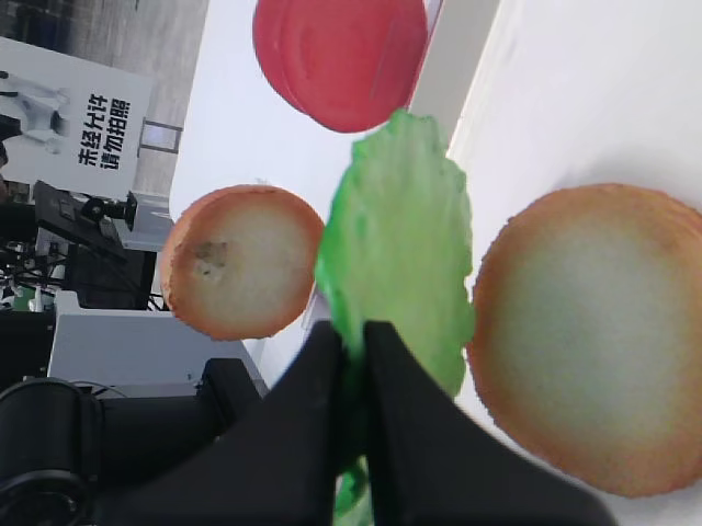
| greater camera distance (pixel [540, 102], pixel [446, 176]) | Pixel [540, 102]. |
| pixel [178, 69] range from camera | 4.23 m. |
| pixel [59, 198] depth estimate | 1.17 m. |
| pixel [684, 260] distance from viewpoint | 0.15 m. |
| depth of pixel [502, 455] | 0.07 m. |
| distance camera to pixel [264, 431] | 0.07 m. |
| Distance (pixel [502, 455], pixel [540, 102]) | 0.18 m. |
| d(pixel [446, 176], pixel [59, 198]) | 1.21 m. |
